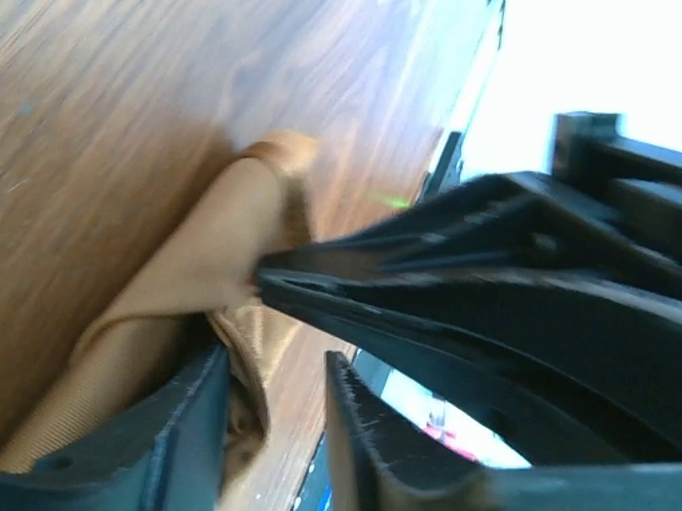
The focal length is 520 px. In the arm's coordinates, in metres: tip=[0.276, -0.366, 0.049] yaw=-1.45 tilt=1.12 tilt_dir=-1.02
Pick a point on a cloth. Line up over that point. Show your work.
Cloth: pixel (249, 214)
Where the gripper would land: (257, 352)
Offset right in the picture ≈ 0.015 m
Offset up in the picture ≈ 0.035 m
Picture right, in the arm's axes = (cos(yaw), sin(yaw)) = (cos(-1.45), sin(-1.45)) = (0.121, -0.993)
Picture up, in the arm's axes = (-sin(yaw), cos(yaw)) = (0.993, 0.121)
Move = offset right × picture right + offset up × picture up = 0.015 × (0.121, -0.993) + 0.035 × (0.993, 0.121) = (0.037, -0.011) m
Target = tip + move = (0.276, -0.366) + (0.037, -0.011) = (0.313, -0.377) m
Length of the move = √(0.037² + (-0.011)²) = 0.039 m
Lined up before moving (within 0.02 m)? 0.039 ≥ 0.02, so no
